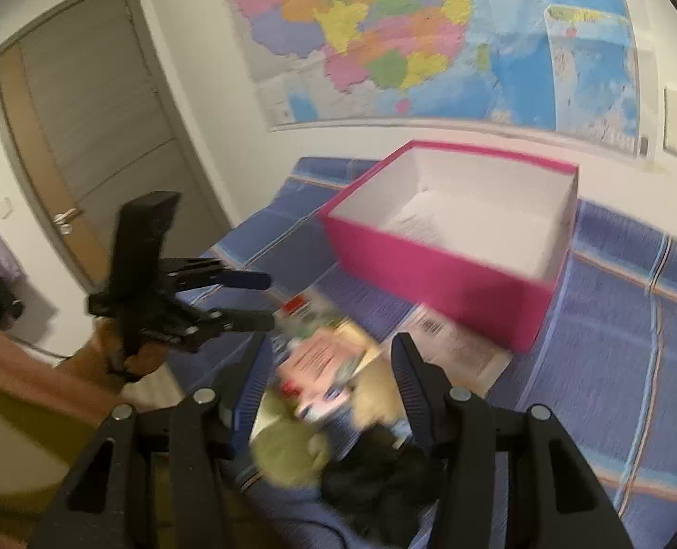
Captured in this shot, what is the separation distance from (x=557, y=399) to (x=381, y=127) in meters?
0.541

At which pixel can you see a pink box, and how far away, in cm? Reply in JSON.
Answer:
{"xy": [436, 264], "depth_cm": 26.5}

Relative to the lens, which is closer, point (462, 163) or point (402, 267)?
point (402, 267)

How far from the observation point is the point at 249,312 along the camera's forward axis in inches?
8.93

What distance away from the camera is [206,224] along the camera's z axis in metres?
1.510

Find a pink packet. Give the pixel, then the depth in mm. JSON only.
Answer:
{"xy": [319, 362], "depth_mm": 271}

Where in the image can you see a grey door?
(98,128)

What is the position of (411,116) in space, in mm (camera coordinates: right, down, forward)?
(133, -285, 458)

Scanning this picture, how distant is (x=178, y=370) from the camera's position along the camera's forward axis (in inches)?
13.89

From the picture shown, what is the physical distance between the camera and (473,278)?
23.9 centimetres

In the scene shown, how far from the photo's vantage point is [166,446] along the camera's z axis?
6.0cm

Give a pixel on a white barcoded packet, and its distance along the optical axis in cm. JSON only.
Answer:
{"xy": [459, 348], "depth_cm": 27.2}

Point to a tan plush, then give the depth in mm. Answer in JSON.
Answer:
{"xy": [380, 395], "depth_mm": 230}

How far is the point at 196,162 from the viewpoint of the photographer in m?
1.342

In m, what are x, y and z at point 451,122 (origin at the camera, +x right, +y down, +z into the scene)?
(0.190, -0.252, 0.407)

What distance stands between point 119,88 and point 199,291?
4.390ft

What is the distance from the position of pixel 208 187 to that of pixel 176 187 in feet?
0.609

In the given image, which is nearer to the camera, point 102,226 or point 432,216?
point 432,216

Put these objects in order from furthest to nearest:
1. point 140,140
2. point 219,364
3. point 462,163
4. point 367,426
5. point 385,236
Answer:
1. point 140,140
2. point 462,163
3. point 219,364
4. point 385,236
5. point 367,426

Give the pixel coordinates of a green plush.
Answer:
(290,456)

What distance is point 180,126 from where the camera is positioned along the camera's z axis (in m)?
1.208

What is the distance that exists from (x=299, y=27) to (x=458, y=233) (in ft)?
1.826

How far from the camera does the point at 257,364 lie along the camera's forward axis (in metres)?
0.095
